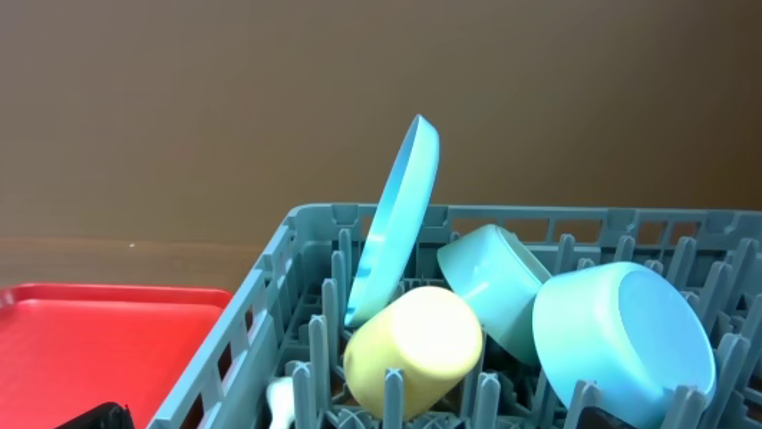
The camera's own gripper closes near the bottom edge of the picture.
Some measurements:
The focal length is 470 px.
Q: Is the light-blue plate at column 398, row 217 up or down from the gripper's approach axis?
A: Down
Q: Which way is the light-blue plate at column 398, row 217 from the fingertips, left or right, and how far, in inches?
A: Right by 1.3in
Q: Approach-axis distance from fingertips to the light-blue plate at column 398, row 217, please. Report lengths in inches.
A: Approx. 9.5in
